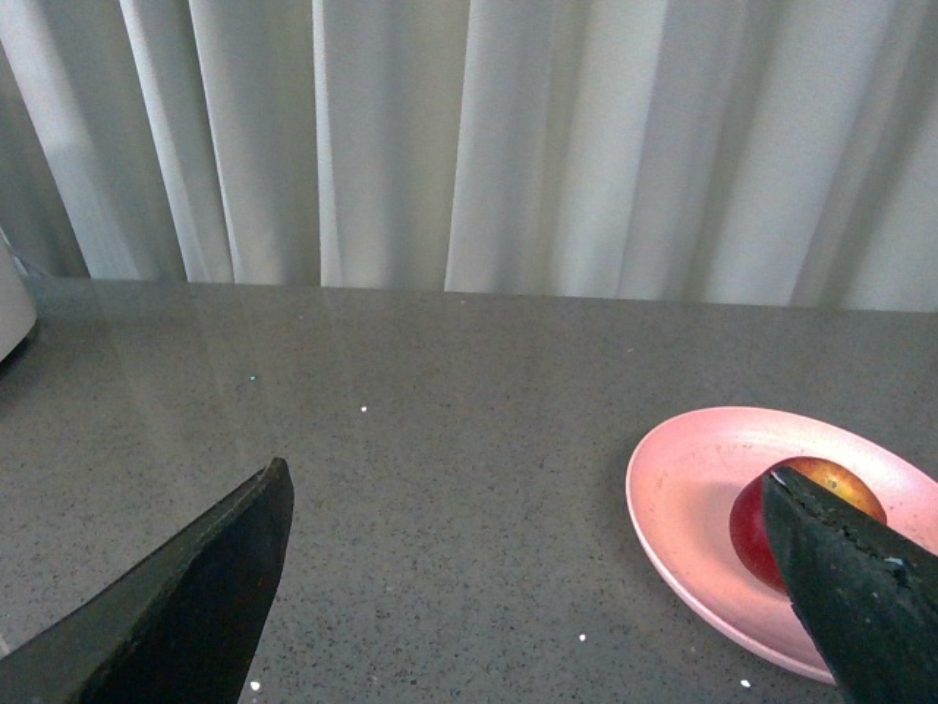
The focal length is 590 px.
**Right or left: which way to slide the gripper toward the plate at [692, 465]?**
right

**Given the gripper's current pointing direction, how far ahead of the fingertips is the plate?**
approximately 27.4 cm

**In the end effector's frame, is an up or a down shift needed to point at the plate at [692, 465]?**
down

